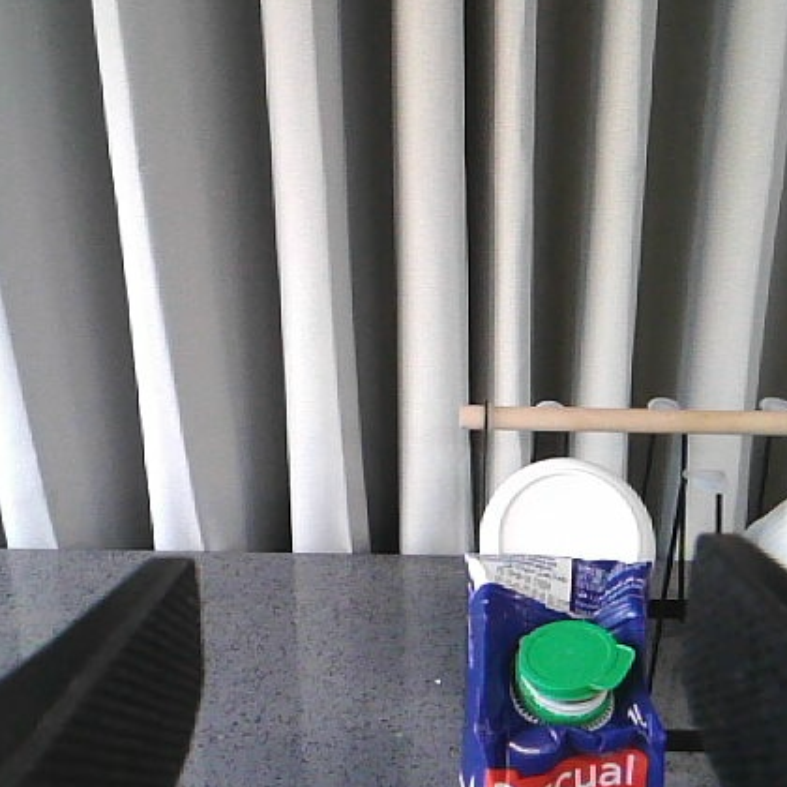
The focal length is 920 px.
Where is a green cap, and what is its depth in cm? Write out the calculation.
Pixel: (570, 662)
Endpoints: (538, 717), (594, 624)
Size in pixels = sqrt((594 - 538)^2 + (717 - 624)^2) = 109 px
Physical size ≈ 3.3 cm
Depth = focal length * physical size / size in pixels = 920 * 3.3 / 109 = 27.9 cm
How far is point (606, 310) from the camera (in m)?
0.60
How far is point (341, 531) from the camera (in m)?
0.70
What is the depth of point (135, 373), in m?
0.71
